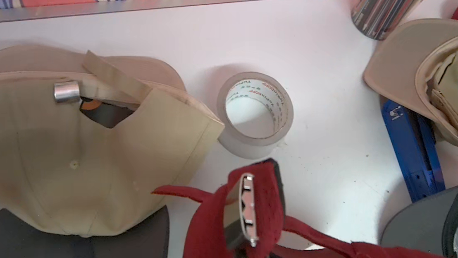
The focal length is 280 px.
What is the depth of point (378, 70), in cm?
46.4
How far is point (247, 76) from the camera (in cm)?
36.1
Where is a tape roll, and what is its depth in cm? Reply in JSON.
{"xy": [255, 110], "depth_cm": 39.4}
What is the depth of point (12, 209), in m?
0.225
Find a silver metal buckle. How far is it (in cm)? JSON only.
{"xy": [246, 209], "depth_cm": 9.0}
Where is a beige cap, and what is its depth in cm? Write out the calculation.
Pixel: (63, 145)
Edge pixels: (27, 44), (136, 224)
Size in pixels = √((136 − 27)² + (224 − 44)²) = 210 px
Physical size ≈ 21.5 cm
Depth = focal length × physical size ÷ size in pixels = 280 × 21.5 ÷ 210 = 28.7 cm
